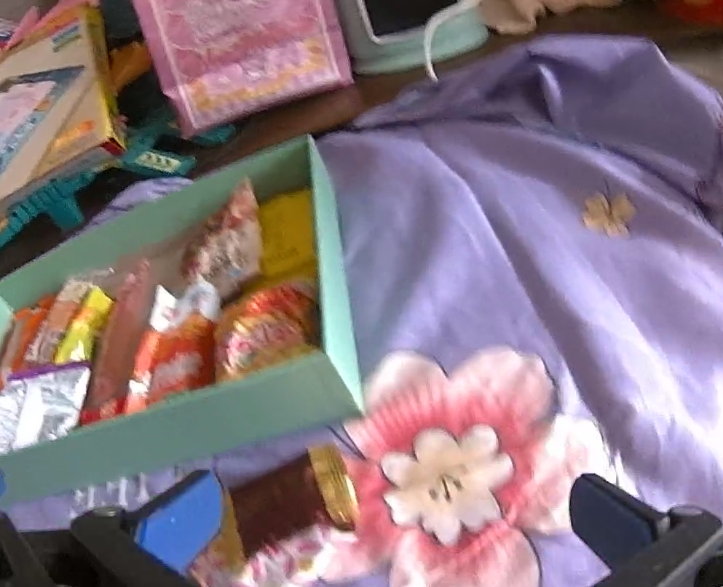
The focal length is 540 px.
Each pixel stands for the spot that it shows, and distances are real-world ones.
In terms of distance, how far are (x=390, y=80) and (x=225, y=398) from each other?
17.98 inches

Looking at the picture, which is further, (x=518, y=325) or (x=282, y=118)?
(x=282, y=118)

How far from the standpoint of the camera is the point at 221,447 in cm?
30.1

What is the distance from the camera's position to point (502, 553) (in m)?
0.212

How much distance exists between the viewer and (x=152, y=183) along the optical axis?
1.833ft

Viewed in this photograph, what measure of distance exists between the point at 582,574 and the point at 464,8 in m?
0.531

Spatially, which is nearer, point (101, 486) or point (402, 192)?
point (101, 486)

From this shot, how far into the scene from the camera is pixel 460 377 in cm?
29.0

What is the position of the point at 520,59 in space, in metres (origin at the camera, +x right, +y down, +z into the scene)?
(0.134, -0.206, 0.423)

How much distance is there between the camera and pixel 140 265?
1.517 feet

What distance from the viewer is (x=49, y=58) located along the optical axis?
56.2cm

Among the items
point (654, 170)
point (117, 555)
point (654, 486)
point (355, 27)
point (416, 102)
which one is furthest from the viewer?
point (355, 27)

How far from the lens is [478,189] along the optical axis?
39.8 cm

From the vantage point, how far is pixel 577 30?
568mm

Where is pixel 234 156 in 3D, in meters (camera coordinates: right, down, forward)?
(-0.142, -0.155, 0.579)

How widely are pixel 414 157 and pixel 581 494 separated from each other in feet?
1.230

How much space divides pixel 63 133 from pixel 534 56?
512 millimetres
